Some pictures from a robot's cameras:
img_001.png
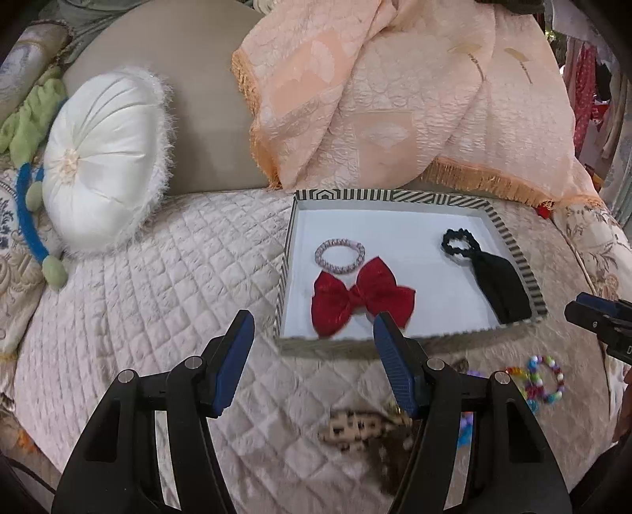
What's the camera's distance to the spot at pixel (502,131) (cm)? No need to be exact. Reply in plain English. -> The distance between the camera and the spot at pixel (502,131) comes out to 30 cm.
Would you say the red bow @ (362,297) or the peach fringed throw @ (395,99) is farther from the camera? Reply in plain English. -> Of the pair the red bow @ (362,297) and the peach fringed throw @ (395,99), the one farther out is the peach fringed throw.
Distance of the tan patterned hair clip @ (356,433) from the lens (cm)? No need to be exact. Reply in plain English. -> The camera is separated from the tan patterned hair clip @ (356,433) by 15 cm.
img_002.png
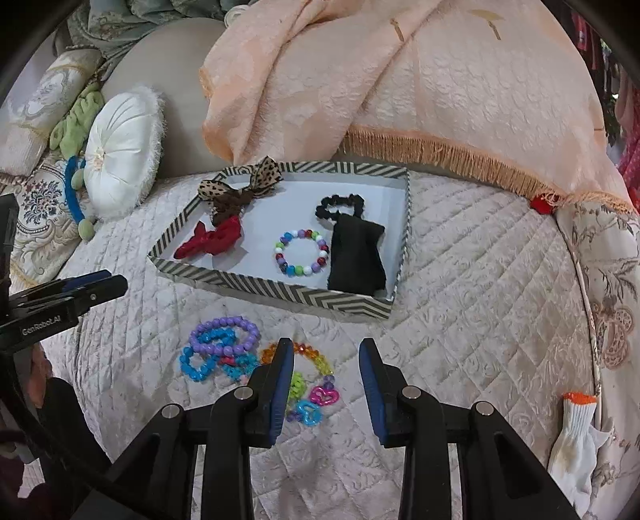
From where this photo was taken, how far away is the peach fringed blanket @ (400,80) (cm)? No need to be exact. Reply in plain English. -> The distance from the camera to the peach fringed blanket @ (400,80) is 26 cm.
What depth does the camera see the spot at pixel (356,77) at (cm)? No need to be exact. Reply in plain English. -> Along the camera's viewing axis, the spot at pixel (356,77) is 27 cm out.
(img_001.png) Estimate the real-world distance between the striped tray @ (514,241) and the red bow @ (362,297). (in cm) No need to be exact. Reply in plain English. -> The red bow @ (362,297) lies at a distance from the striped tray @ (514,241) of about 26 cm.
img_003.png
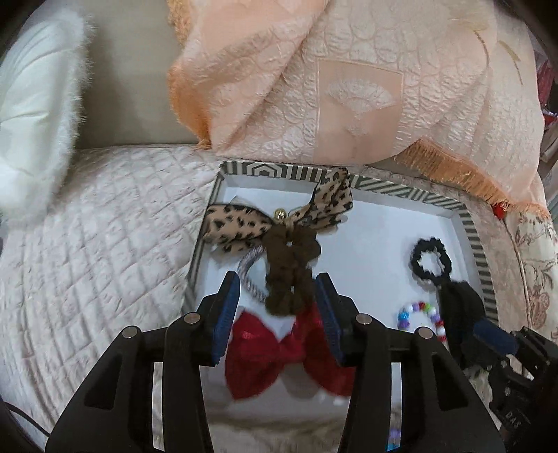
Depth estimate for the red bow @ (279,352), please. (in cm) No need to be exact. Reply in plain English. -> From the viewpoint of this photo, the red bow @ (279,352) is 13 cm away.
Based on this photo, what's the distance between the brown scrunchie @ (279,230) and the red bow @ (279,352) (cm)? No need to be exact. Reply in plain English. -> The real-world distance between the brown scrunchie @ (279,230) and the red bow @ (279,352) is approximately 10 cm.
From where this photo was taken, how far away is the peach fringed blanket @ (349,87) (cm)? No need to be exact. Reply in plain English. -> Relative to the camera, the peach fringed blanket @ (349,87) sits at a depth of 19 cm.
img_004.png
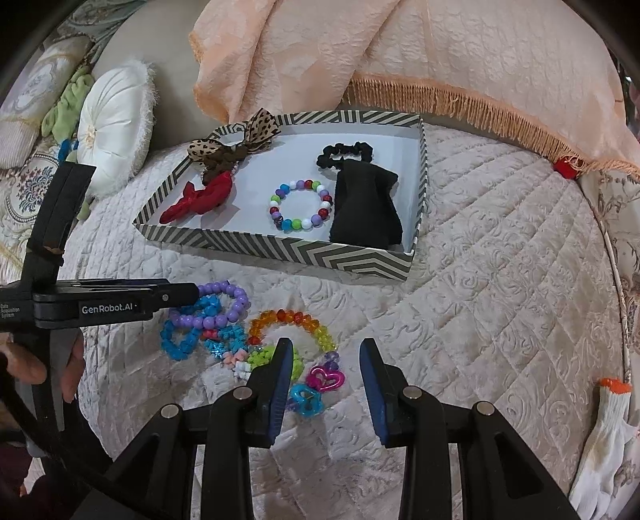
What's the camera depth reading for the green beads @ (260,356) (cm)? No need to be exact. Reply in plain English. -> The camera is separated from the green beads @ (260,356) by 15 cm.
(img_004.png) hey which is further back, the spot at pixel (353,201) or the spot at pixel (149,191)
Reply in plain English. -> Comparing how far the spot at pixel (353,201) and the spot at pixel (149,191) are from the camera, the farther is the spot at pixel (149,191).
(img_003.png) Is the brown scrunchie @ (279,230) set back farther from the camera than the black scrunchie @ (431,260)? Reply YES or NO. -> NO
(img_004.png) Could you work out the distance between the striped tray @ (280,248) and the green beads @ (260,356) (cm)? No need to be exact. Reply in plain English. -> The striped tray @ (280,248) and the green beads @ (260,356) sit about 8 cm from each other.
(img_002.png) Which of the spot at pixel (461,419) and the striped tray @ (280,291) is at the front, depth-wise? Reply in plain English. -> From the camera's viewpoint, the closer of the spot at pixel (461,419) and the striped tray @ (280,291) is the spot at pixel (461,419).
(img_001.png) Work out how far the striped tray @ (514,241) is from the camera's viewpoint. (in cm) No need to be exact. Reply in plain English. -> The striped tray @ (514,241) is at a depth of 27 cm.
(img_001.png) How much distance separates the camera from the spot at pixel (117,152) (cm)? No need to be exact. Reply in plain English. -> From where the picture was taken, the spot at pixel (117,152) is about 27 cm away.
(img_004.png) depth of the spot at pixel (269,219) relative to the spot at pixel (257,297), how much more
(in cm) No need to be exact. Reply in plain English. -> Along the optical axis, the spot at pixel (269,219) is offset behind the spot at pixel (257,297) by 4 cm.
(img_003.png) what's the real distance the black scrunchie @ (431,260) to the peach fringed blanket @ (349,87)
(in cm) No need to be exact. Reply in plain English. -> The black scrunchie @ (431,260) and the peach fringed blanket @ (349,87) are 22 cm apart.
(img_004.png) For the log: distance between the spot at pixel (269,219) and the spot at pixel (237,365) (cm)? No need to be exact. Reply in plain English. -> The actual distance between the spot at pixel (269,219) and the spot at pixel (237,365) is close to 15 cm.
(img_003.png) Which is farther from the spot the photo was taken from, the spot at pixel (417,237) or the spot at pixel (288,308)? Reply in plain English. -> Of the spot at pixel (417,237) and the spot at pixel (288,308), the one farther from the camera is the spot at pixel (417,237).
